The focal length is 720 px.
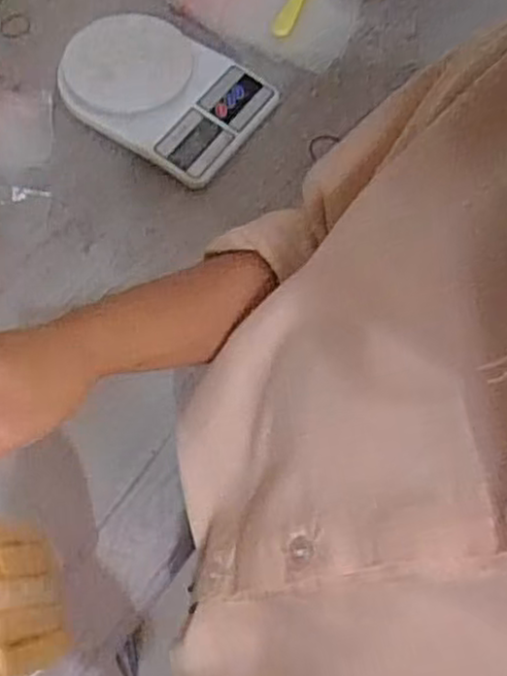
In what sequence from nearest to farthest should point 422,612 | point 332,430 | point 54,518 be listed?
point 422,612, point 332,430, point 54,518

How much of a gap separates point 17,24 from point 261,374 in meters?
0.63

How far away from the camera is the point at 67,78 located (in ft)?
2.32

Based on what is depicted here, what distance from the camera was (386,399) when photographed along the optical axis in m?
0.28

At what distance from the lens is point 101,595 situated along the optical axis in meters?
0.53

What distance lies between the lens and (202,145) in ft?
2.33

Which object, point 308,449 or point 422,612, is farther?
point 308,449

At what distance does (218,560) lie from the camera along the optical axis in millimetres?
365

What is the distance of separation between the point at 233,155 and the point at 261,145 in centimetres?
3.1

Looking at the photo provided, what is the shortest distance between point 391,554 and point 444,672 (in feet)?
0.13

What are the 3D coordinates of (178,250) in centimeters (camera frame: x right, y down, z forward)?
(-7.3, -8.5, 68.1)

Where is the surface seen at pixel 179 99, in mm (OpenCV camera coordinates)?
(-77, -244, 722)

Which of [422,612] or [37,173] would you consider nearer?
[422,612]

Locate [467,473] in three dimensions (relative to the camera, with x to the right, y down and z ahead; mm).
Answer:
(69, 44, 247)

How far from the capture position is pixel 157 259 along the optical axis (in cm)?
67.8

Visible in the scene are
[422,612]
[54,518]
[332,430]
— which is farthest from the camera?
[54,518]

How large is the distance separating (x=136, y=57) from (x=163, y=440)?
40.1cm

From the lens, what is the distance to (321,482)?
291mm

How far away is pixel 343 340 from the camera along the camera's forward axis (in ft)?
0.97

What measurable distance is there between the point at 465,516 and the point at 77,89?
61.1 cm

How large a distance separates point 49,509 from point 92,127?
0.39 metres

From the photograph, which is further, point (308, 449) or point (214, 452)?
point (214, 452)

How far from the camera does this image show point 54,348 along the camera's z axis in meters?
0.32
